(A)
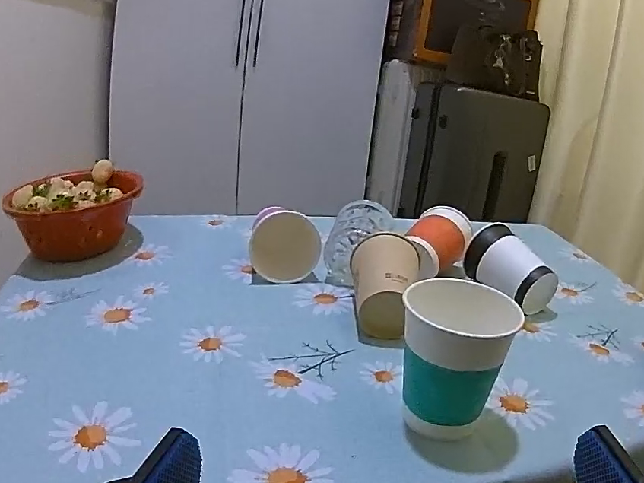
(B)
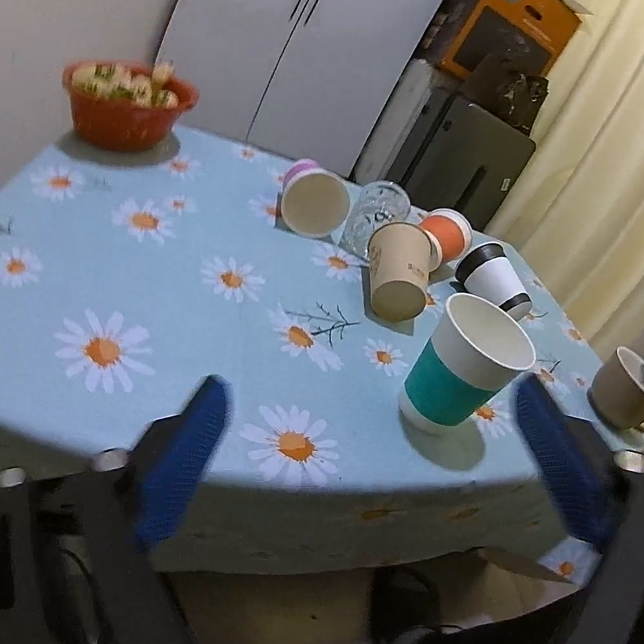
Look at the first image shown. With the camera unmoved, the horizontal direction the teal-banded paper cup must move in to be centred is left.
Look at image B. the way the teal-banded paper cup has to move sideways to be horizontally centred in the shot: left.
